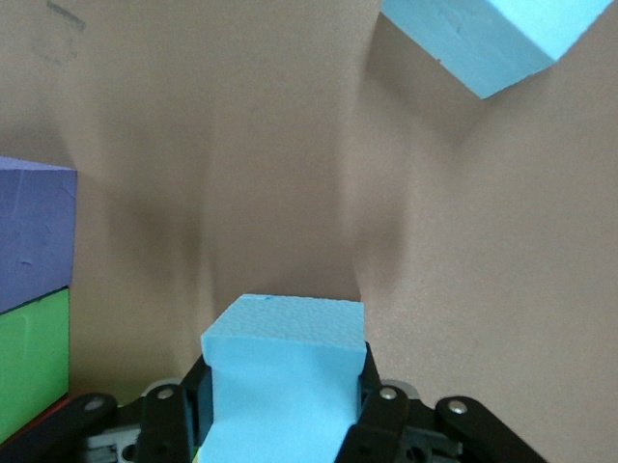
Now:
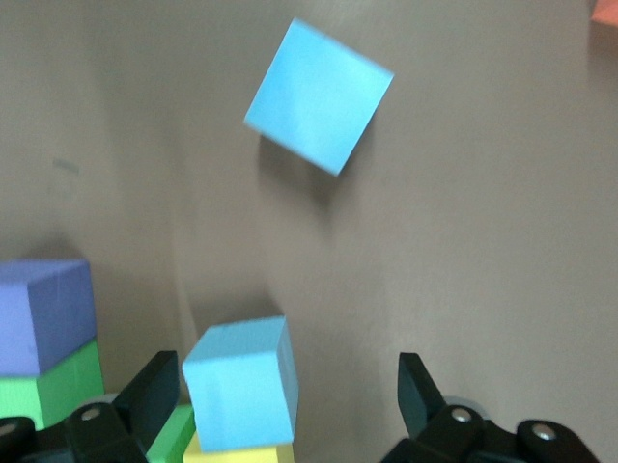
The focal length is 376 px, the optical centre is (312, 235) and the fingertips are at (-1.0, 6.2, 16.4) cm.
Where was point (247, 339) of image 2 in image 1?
[309, 320]
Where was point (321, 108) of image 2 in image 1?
out of view
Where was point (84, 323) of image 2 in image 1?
[53, 262]
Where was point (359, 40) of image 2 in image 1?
out of view
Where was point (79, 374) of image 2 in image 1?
[33, 337]
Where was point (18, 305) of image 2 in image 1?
out of view
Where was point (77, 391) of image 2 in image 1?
[25, 362]
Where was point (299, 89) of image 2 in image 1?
out of view
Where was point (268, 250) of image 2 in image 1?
[354, 196]
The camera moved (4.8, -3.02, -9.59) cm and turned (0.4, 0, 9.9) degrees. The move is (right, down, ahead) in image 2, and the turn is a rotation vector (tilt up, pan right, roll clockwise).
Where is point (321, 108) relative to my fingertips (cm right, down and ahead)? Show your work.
Same point in image 1: out of view, so can't triangulate
Depth ≈ 20.0 cm
Right of the camera = (x − centre x) × depth ÷ focal length = (321 − 312) × 20.0 ÷ 376 = 0.5 cm
Down from the camera = (y − centre y) × depth ÷ focal length = (108 − 235) × 20.0 ÷ 376 = -6.8 cm
From the fingertips = (right, down, depth) − fingertips = (0.5, -6.8, 20.0) − (-1.0, 6.2, 16.4) = (1.5, -13.0, 3.6) cm
Is that point where the fingertips would close? no
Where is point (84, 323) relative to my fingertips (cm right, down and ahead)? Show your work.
Same point in image 1: (53, 262)
Lens distortion: small
With the camera's turn undone = (53, 262) rotated by (-0.4, 0, -9.9) degrees = (61, 309)
Parallax in x = 61 − 84 = -23 px
Pixels from centre = 61 − 312 = -251 px
Depth = (focal length × move right − pixels from centre × move ahead) ÷ parallax = (376 × 4.8 − (-251) × (-9.59)) ÷ (-23) = (1804.8 − 2407.09) ÷ (-23) = -602.29 ÷ (-23) = 26.2 cm
Right of the camera ≈ -16.0 cm
Down from the camera ≈ 6.2 cm
From the fingertips = (right, down, depth) − fingertips = (-16.0, 6.2, 26.2) − (-1.0, 6.2, 16.4) = (-15.0, 0.0, 9.8) cm
Is that point where the fingertips would close? no
